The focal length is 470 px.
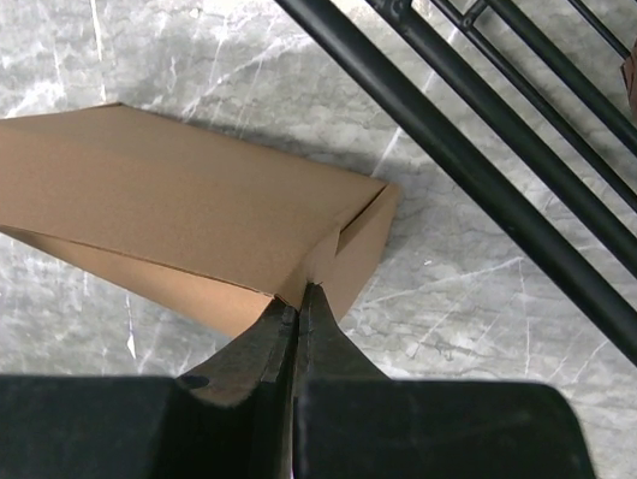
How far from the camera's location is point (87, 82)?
0.290 m

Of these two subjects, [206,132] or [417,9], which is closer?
[417,9]

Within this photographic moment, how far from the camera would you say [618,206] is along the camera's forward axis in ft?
0.678

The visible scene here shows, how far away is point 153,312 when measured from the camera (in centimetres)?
34.9

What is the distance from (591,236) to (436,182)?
0.074m

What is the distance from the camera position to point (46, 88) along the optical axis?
305mm

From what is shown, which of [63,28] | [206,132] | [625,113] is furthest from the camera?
[63,28]

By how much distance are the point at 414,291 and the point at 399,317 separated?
1.9 cm

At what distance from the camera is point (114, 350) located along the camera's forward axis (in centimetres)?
38.7

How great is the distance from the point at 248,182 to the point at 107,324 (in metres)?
0.258

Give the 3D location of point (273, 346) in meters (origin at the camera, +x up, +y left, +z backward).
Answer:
(-0.021, 0.009, -0.095)

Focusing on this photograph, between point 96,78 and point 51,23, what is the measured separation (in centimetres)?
4.3

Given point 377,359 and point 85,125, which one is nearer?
point 85,125

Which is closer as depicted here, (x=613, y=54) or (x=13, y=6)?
(x=613, y=54)

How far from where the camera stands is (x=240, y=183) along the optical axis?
17.5 cm

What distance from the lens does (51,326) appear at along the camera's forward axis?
40.8cm

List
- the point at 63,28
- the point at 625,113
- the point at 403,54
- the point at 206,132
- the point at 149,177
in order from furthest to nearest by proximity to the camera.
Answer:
the point at 63,28
the point at 206,132
the point at 403,54
the point at 625,113
the point at 149,177

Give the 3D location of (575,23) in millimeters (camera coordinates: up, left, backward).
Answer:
(86, -102, -185)

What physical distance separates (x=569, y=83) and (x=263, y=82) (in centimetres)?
14.3

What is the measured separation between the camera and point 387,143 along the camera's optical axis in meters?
0.235

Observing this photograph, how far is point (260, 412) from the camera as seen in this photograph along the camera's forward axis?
2.17 inches

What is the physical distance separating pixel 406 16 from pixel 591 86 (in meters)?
0.135

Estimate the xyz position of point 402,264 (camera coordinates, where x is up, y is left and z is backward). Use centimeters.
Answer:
(-1.3, -4.5, -25.7)
